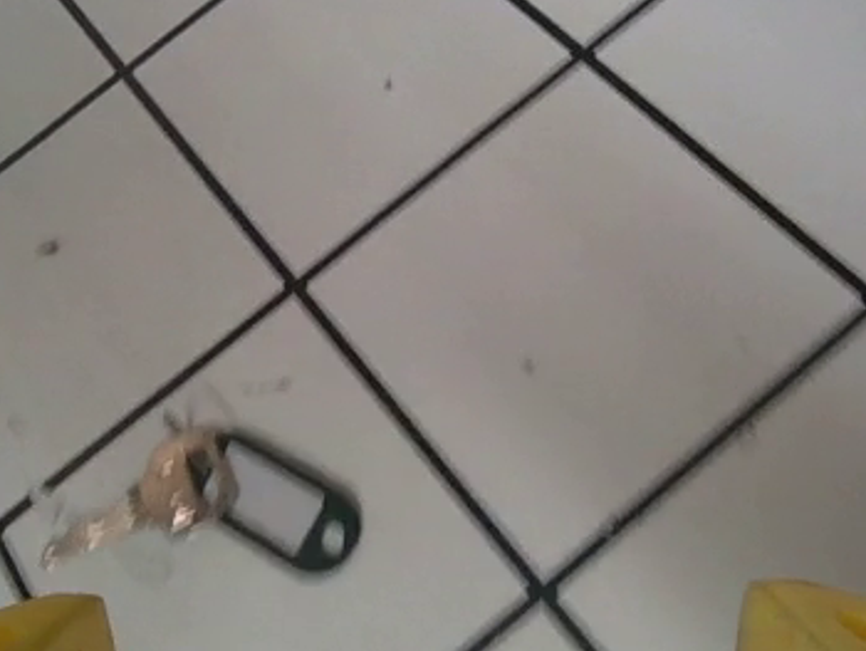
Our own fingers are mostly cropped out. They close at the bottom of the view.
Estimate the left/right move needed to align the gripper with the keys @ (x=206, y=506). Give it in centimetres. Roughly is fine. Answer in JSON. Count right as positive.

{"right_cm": -5}

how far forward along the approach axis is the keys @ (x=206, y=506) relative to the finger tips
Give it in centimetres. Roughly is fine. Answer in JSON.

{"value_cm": 12}

